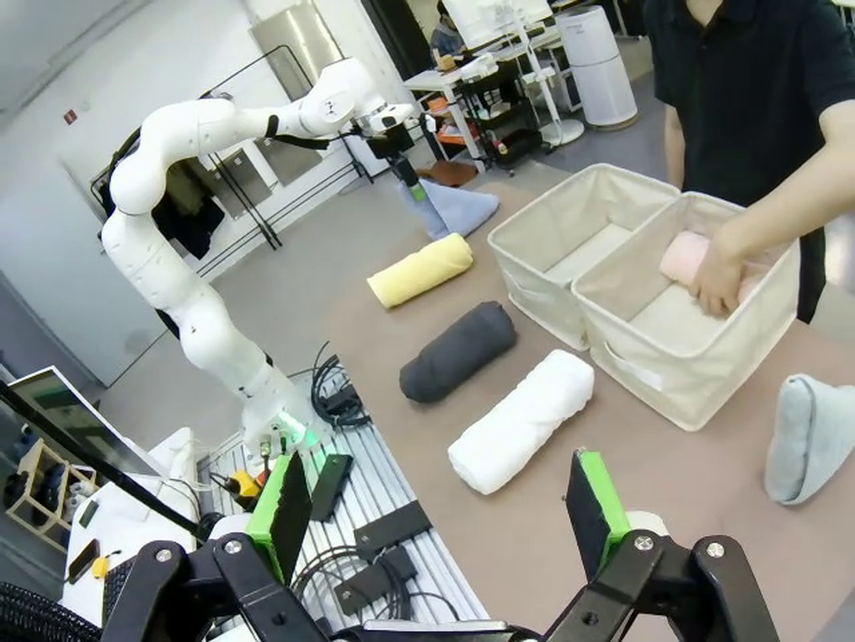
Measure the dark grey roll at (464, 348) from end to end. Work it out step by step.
True size ≈ 20.7 cm
Endpoints: (404, 394), (508, 316)
Size in pixels = √((508 − 404)² + (394 − 316)²) = 130 px
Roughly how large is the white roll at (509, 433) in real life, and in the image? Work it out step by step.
True size ≈ 21.9 cm
Endpoints: (463, 479), (583, 362)
Size in pixels = √((583 − 463)² + (479 − 362)²) = 168 px
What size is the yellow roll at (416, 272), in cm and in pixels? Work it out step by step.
True size ≈ 20.8 cm
Endpoints: (375, 294), (467, 247)
Size in pixels = √((467 − 375)² + (294 − 247)²) = 103 px
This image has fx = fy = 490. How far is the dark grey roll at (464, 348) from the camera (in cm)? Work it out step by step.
Depth = focal length × true size ÷ size in pixels = 490 × 20.7 ÷ 130 = 78.0 cm
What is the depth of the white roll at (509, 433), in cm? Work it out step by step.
Depth = focal length × true size ÷ size in pixels = 490 × 21.9 ÷ 168 = 63.9 cm
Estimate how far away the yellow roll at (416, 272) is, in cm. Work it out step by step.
Depth = focal length × true size ÷ size in pixels = 490 × 20.8 ÷ 103 = 99.0 cm
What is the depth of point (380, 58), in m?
3.784
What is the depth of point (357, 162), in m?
4.110
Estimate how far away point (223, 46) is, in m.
3.185
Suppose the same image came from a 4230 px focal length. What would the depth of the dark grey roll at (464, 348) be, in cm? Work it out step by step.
Depth = focal length × true size ÷ size in pixels = 4230 × 20.7 ÷ 130 = 673.5 cm
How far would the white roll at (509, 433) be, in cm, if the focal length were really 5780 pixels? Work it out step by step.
Depth = focal length × true size ÷ size in pixels = 5780 × 21.9 ÷ 168 = 753.5 cm
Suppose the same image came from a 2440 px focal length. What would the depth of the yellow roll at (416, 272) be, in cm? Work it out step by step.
Depth = focal length × true size ÷ size in pixels = 2440 × 20.8 ÷ 103 = 492.7 cm
